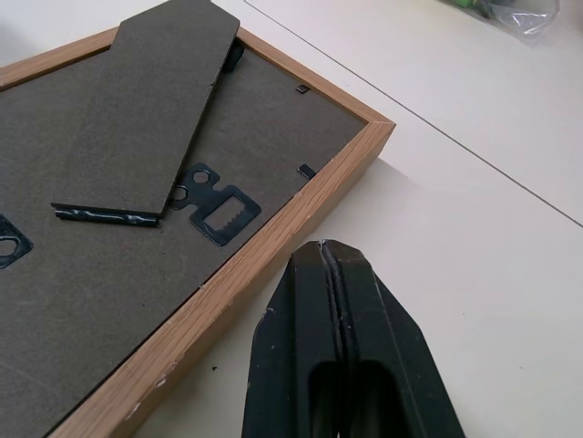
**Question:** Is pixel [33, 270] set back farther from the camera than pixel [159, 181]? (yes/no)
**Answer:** no

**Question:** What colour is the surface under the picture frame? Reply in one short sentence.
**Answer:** The surface is white.

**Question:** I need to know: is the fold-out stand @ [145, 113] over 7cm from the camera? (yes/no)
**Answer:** yes

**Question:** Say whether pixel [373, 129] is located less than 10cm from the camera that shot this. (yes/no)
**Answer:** no

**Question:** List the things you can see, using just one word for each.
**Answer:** Frame, stand, hanger, gripper, table, bag

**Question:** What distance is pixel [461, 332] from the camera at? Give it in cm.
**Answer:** about 14.0cm

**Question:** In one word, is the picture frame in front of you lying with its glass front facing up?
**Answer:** No, back.

